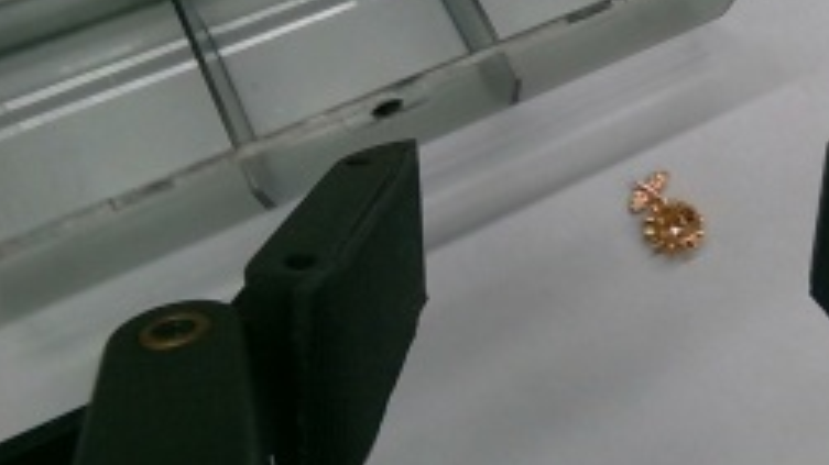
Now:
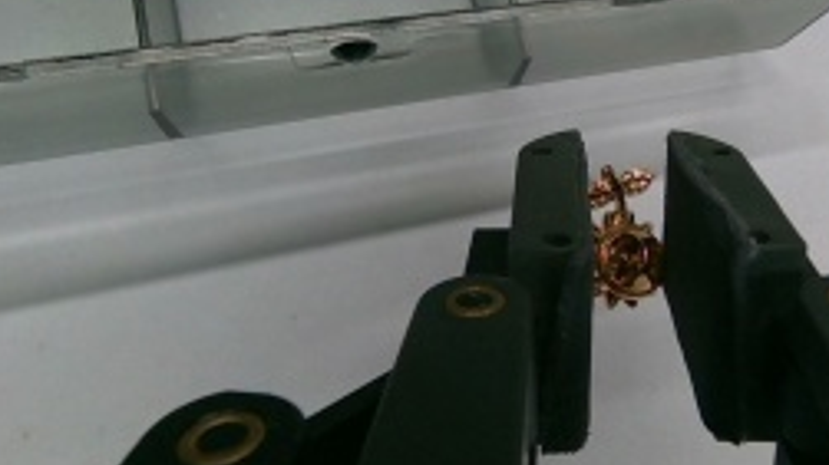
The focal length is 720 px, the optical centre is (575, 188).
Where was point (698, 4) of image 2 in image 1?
[643, 1]
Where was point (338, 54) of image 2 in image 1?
[376, 114]
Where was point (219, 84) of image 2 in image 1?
[298, 157]
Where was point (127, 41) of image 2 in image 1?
[220, 146]
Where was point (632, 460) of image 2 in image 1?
[685, 375]
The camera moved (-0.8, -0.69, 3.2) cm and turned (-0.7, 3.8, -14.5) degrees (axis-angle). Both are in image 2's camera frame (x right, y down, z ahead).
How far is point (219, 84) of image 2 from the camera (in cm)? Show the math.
Same point in image 1: (298, 157)
Lens distortion: small
Without the rotation = (298, 157) rotated by (0.7, -3.8, 14.5) degrees = (260, 71)
Disparity in x = 260 − 219 = 41 px
Pixels from centre = 260 − 575 = -315 px
Depth = (focal length × move right − pixels from centre × move ahead) / disparity = (720 × (-0.8) − (-315) × 3.2) / 41 = (-576 − (-1008)) / 41 = 432 / 41 = 10.5 cm
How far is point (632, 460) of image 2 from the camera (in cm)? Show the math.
Same point in image 1: (685, 375)
Lens distortion: small
Without the rotation = (685, 375) rotated by (0.7, -3.8, 14.5) degrees = (588, 380)
Disparity in y = 380 − 460 = -80 px
Pixels from centre = 380 − 188 = 192 px
Depth = (focal length × move down − pixels from centre × move ahead) / disparity = (720 × (-0.69) − 192 × 3.2) / (-80) = (-496.8 − 614.4) / (-80) = -1111.2 / (-80) = 13.9 cm
